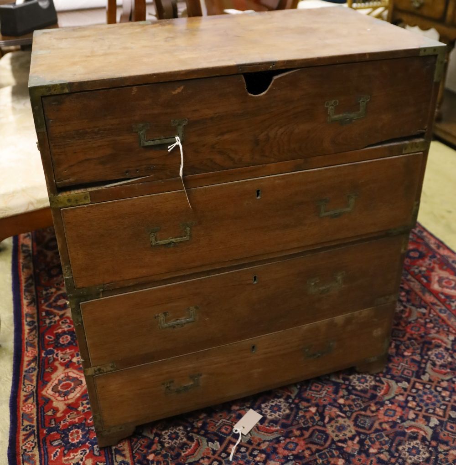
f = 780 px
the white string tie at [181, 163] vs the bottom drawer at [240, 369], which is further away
The bottom drawer is deeper.

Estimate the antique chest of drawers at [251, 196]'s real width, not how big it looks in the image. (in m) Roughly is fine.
roughly 0.90 meters

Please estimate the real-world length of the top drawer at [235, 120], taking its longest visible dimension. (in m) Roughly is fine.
That's around 0.76 meters.

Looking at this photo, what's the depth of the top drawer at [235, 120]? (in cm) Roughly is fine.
Roughly 153 centimeters from the viewpoint.

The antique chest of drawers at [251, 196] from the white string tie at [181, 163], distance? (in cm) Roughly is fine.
About 18 centimeters apart.

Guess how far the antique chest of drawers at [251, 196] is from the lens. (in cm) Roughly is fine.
Around 162 centimeters.

